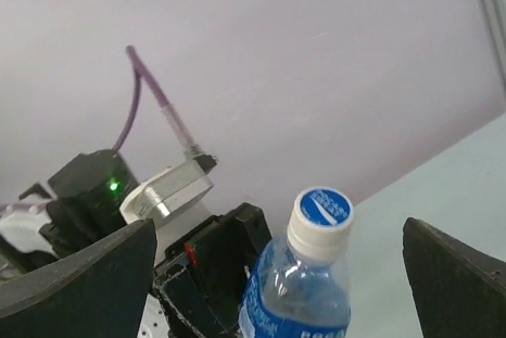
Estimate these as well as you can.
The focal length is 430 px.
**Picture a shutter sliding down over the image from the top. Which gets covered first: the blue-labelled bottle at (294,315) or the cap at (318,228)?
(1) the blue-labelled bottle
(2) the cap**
2

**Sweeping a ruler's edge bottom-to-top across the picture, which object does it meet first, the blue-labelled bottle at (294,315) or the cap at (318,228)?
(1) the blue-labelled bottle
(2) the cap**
1

